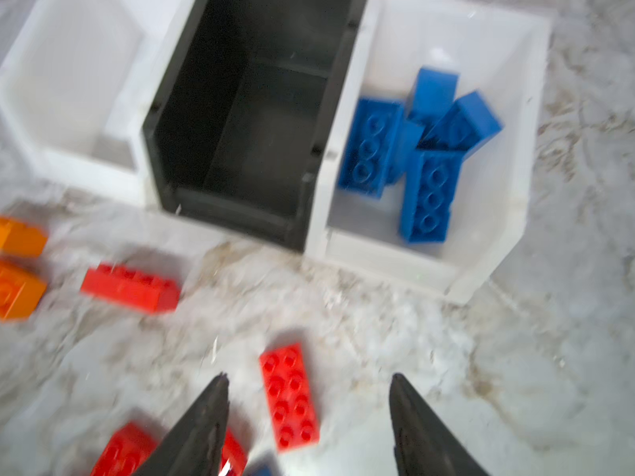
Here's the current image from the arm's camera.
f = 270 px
Suppose someone mistakenly exchanged the positions of the red lego located at 284,375 and the blue lego located at 432,166. Would the blue lego located at 432,166 end up on the left or right of the red lego located at 284,375 from this camera's view?
A: right
B: left
B
In Hebrew reading order, which of the blue lego located at 432,166 or the orange brick located at 1,233 would be read first?
A: the orange brick
B: the blue lego
B
When handing tools across in bottom-to-top image order, which of the red lego located at 284,375 or the blue lego located at 432,166 passes over last?
A: the red lego
B: the blue lego
B
